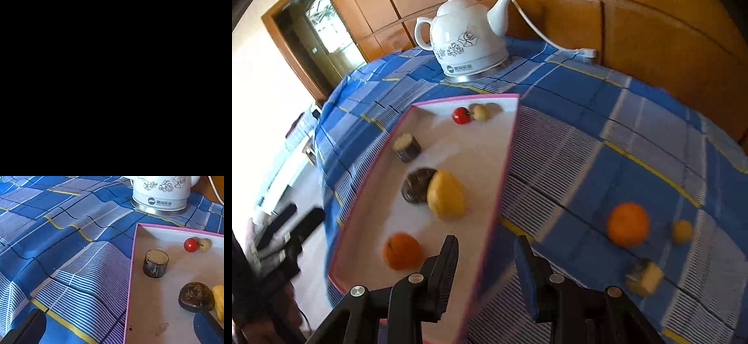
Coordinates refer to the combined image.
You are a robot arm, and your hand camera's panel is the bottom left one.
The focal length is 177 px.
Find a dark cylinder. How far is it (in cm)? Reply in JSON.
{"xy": [155, 263], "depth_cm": 23.9}
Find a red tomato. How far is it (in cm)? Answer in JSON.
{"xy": [191, 245], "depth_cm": 28.6}
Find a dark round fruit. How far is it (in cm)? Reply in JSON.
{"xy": [196, 296], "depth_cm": 20.0}
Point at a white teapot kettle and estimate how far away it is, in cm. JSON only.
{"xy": [160, 184], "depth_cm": 36.2}
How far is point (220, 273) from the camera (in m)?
0.264
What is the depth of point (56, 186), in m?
0.564
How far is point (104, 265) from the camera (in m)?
0.250
